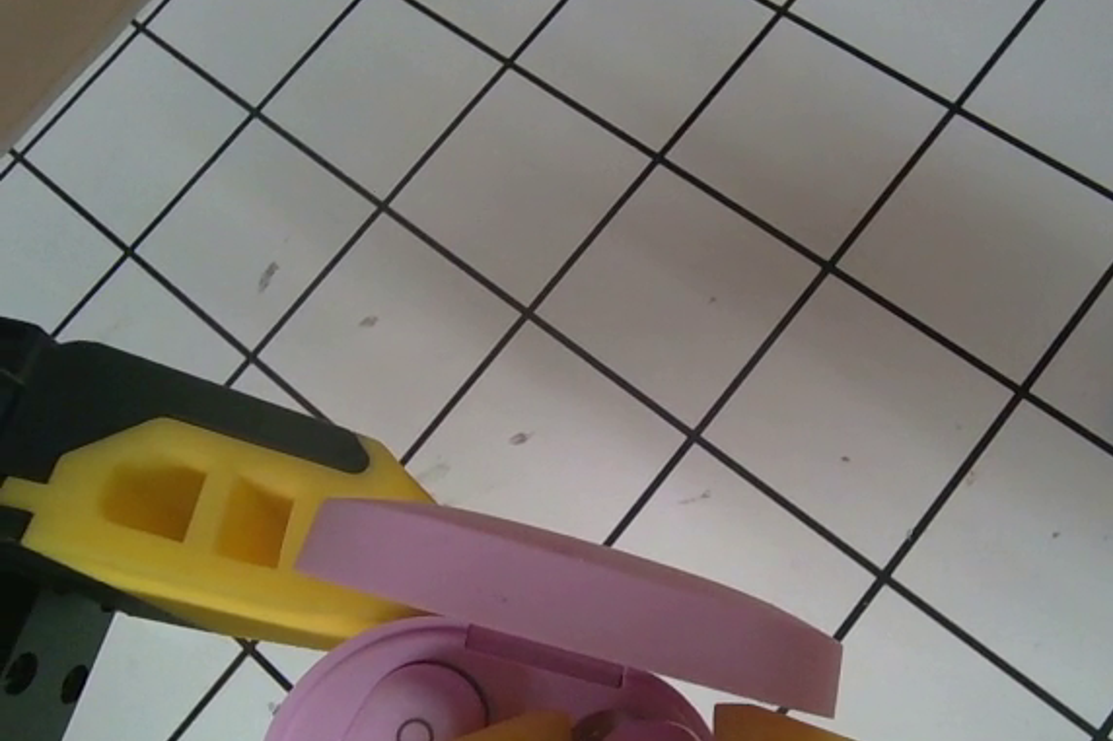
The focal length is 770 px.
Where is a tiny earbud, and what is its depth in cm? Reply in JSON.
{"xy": [421, 705], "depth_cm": 8.9}
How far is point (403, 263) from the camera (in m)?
0.380
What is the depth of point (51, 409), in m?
0.090
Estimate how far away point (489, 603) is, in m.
0.065
